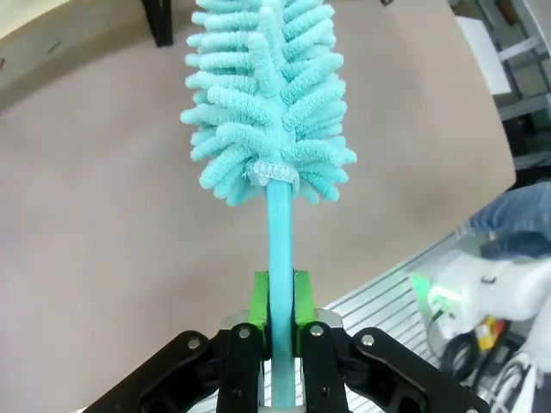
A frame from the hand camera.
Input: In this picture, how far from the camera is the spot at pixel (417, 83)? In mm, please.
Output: 478
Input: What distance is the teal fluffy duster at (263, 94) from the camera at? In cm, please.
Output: 11.2
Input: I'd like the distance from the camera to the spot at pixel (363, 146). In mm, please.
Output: 447
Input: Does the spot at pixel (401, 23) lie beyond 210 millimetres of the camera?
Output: Yes.
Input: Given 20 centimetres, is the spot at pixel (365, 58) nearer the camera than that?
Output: No.
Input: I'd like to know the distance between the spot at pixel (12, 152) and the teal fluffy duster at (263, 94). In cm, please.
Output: 41.4
